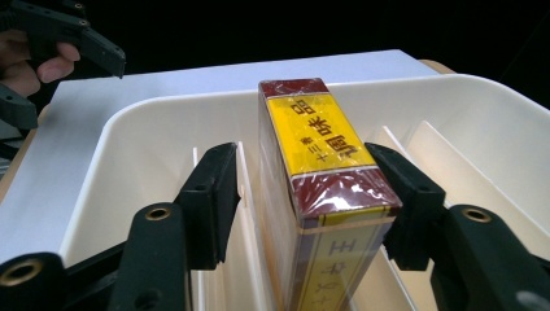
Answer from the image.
Which is closer to where the photo was taken from, pixel (441, 115) or pixel (344, 283)?
1) pixel (344, 283)
2) pixel (441, 115)
=> 1
From the camera's point of view, is pixel (288, 224) more than 10 cm away?
1) Yes
2) No
=> 2
Which is nearer to us in this shot, pixel (153, 96) or pixel (21, 109)?
1) pixel (153, 96)
2) pixel (21, 109)
=> 2
How far from the camera would you say pixel (100, 290) is?
1) 13.2 cm
2) 28.7 cm
3) 62.4 cm
4) 6.1 cm
=> 4
I want to know how far pixel (465, 99) is from the camera.
1) 61.6 cm
2) 34.1 cm
3) 18.9 cm
=> 3
need distance pixel (21, 109) to pixel (344, 283)
1) 20.5 cm
2) 12.2 cm
3) 4.3 cm
4) 7.3 cm
=> 1
